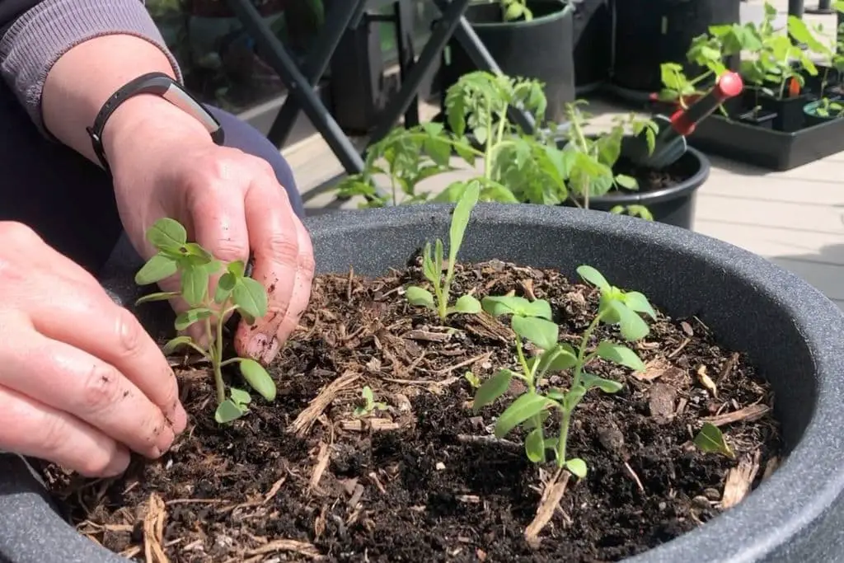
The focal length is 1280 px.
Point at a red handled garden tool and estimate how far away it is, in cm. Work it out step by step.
Location: (680, 126)
Endpoints: (635, 163), (740, 77)
Span in the image = sqrt((740 - 635)^2 + (163 - 77)^2) = 136 px
Real span: about 17.9 cm
Distance = focal length * real span / span in the image = 1280 * 17.9 / 136 = 168.5 cm
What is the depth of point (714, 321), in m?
0.949
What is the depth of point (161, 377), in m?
0.842
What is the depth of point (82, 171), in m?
1.141
